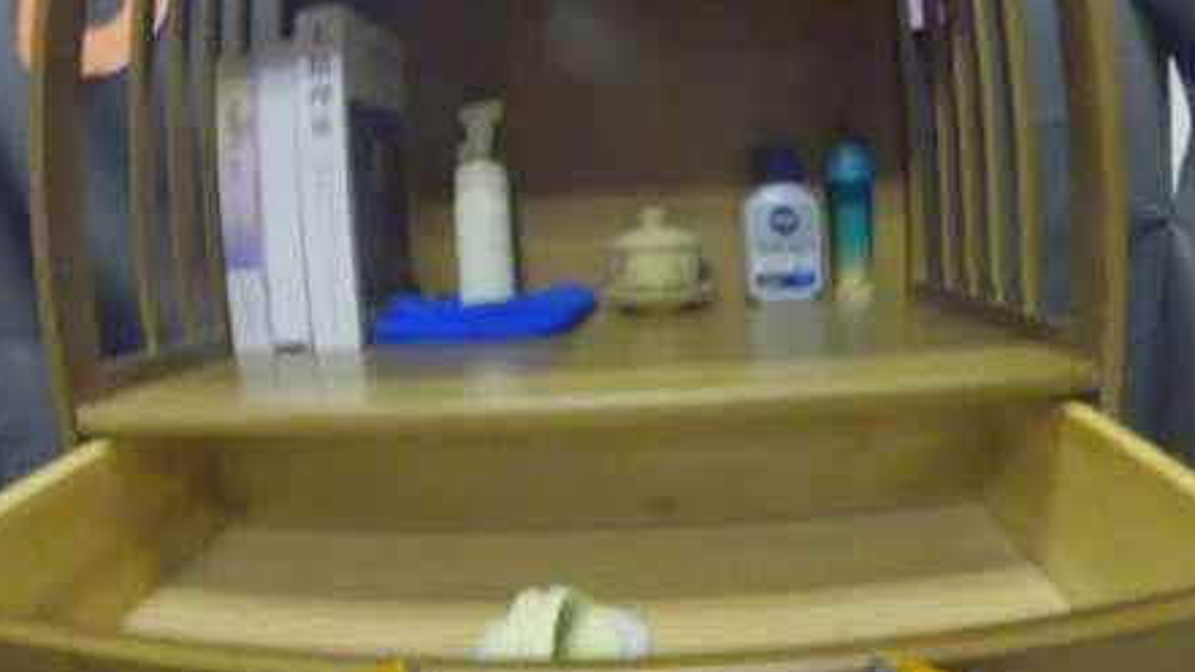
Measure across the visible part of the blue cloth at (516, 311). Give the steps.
True size: about 16.0 cm
Endpoints: (374, 324), (595, 305)
Size in the image = sqrt((595 - 374)^2 + (324 - 305)^2) = 222 px
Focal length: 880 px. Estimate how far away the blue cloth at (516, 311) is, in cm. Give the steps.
Distance from the camera = focal length * true size / size in the image = 880 * 16.0 / 222 = 63.4 cm
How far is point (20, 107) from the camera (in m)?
0.91
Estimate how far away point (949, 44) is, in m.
0.56
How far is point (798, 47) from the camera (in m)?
0.70
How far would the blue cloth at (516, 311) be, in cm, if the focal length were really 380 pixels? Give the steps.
Distance from the camera = focal length * true size / size in the image = 380 * 16.0 / 222 = 27.4 cm
